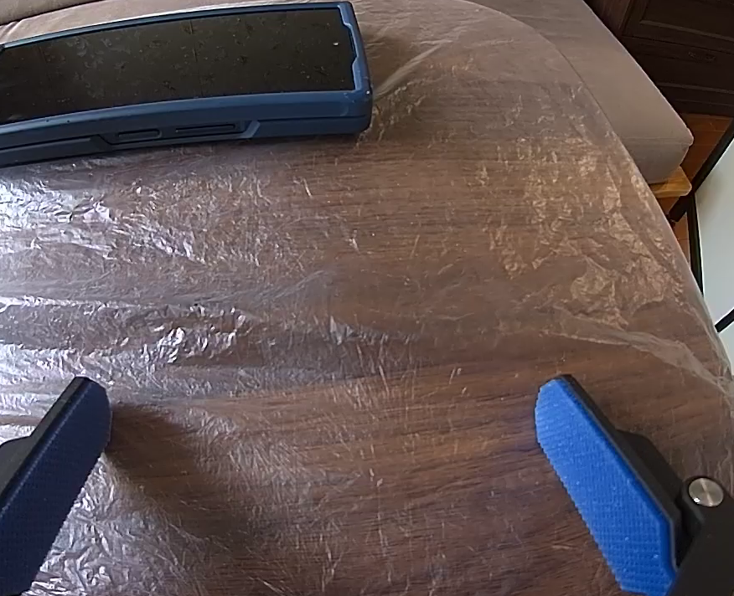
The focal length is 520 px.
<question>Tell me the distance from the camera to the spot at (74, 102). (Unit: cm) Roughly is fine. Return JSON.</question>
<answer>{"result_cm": 14}</answer>
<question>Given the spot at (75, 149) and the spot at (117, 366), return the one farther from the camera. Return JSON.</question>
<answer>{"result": "spot at (75, 149)"}</answer>
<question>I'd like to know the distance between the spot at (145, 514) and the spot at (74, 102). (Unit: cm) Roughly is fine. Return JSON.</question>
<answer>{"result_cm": 13}</answer>
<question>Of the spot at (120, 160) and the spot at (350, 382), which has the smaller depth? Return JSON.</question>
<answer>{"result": "spot at (350, 382)"}</answer>
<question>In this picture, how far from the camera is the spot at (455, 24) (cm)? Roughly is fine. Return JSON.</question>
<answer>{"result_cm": 20}</answer>
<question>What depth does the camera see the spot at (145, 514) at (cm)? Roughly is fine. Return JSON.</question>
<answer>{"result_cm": 10}</answer>
